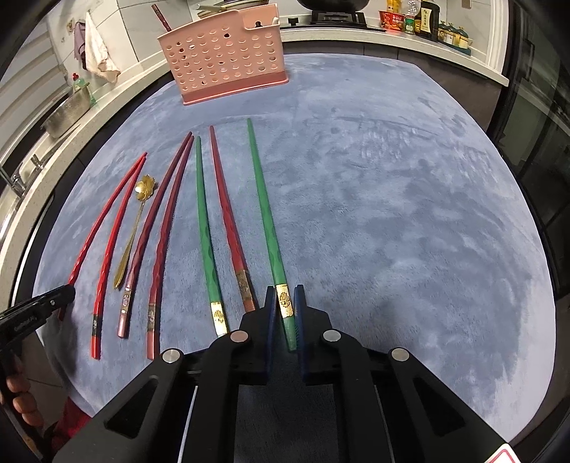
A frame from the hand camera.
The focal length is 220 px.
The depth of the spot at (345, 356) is 0.062 meters.
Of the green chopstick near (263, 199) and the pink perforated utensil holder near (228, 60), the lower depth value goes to the green chopstick.
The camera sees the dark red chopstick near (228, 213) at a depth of 0.158 meters.
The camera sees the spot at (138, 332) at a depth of 0.124 meters.
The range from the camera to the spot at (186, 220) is 0.167 meters.
